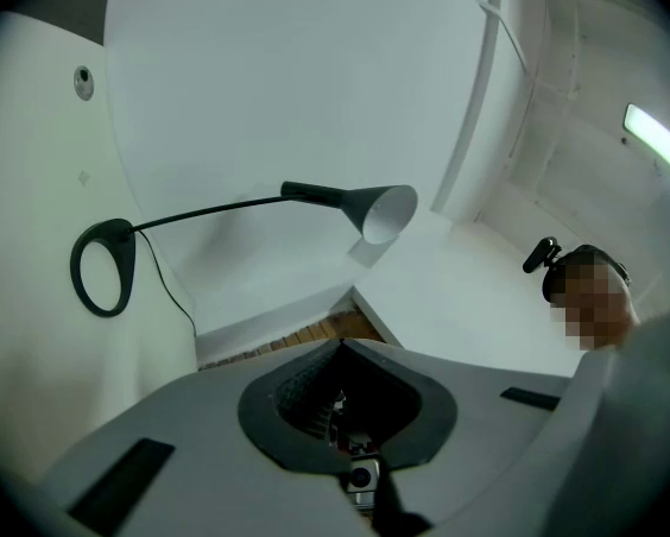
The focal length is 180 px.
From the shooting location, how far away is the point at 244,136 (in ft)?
1.048

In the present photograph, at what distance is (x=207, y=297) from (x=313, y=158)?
1.930ft

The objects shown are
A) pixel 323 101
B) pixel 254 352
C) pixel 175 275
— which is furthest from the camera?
pixel 254 352

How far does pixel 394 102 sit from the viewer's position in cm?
41.3

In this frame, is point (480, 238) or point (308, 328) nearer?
point (308, 328)

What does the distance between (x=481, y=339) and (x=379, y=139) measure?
88.1 centimetres

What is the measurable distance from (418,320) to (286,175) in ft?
2.282

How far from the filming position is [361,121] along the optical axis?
16.59 inches

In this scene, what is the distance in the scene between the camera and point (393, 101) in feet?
1.337

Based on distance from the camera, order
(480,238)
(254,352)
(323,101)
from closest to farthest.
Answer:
1. (323,101)
2. (254,352)
3. (480,238)

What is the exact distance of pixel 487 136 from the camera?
2.144 ft

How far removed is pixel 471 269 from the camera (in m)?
0.899

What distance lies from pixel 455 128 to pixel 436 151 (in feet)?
0.546

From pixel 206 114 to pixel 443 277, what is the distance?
1080 millimetres

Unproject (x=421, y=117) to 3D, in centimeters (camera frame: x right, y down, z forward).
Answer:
(31.9, -55.4, 48.7)

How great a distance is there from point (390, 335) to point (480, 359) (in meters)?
0.392

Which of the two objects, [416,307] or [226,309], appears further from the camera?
[416,307]

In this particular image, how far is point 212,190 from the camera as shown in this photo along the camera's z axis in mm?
368

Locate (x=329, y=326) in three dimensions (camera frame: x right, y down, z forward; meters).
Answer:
(-0.024, 0.251, 0.762)

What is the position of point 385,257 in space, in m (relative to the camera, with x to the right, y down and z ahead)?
(0.215, -0.047, 0.743)

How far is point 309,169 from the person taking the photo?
0.460m

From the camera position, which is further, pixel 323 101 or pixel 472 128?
pixel 472 128

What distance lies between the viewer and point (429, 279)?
0.813 meters
